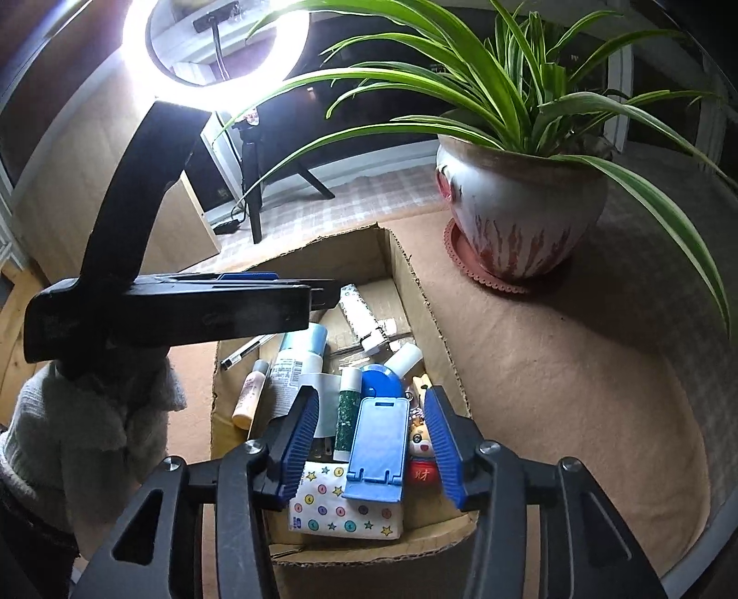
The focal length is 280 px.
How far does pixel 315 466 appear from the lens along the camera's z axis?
6.91 inches

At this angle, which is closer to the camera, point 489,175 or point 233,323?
point 233,323

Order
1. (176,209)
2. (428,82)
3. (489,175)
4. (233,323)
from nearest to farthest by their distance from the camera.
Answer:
1. (233,323)
2. (428,82)
3. (489,175)
4. (176,209)

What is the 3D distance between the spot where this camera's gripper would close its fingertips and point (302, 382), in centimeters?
8.9

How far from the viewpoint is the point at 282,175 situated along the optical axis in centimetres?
49.4

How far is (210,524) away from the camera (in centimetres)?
18.5

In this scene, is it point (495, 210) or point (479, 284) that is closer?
point (495, 210)

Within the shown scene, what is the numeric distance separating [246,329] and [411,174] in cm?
44.3

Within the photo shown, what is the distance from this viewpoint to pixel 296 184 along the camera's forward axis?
0.496 m

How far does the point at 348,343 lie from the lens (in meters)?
0.265

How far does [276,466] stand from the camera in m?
0.071

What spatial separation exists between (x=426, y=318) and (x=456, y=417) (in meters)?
0.115

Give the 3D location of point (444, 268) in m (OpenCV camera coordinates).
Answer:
(0.080, -0.055, 0.298)

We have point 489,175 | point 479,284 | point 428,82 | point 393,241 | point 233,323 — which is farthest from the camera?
point 479,284

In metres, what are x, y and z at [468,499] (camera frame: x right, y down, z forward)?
(0.027, 0.049, 0.063)

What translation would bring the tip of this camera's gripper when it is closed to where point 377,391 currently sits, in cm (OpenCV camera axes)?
(0.4, 1.8, 8.2)

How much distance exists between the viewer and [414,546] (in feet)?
0.405

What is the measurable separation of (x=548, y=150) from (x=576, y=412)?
210 mm

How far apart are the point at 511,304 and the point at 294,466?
9.70 inches

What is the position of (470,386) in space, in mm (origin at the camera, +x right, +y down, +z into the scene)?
(82, 55, 220)

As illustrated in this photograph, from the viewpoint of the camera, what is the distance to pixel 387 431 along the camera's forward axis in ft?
0.597

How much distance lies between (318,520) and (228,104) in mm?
470

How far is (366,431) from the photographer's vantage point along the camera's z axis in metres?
0.185

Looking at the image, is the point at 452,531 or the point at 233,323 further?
the point at 452,531

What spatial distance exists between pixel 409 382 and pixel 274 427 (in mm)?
155

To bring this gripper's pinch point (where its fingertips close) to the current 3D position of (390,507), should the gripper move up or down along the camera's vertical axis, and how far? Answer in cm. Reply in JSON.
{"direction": "down", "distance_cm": 8.1}

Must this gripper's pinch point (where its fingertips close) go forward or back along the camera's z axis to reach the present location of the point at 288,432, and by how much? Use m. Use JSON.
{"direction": "back", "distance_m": 0.042}
